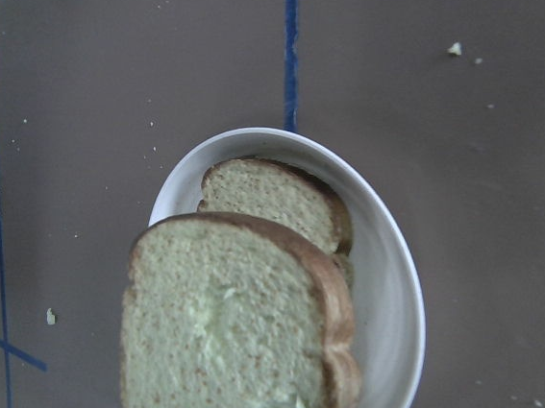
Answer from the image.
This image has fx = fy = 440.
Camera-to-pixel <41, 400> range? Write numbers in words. Twenty inches.
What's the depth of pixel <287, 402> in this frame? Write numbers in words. Six inches.
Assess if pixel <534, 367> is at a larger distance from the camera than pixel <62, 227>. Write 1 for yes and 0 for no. 0
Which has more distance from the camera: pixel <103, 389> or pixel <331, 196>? Pixel <103, 389>.
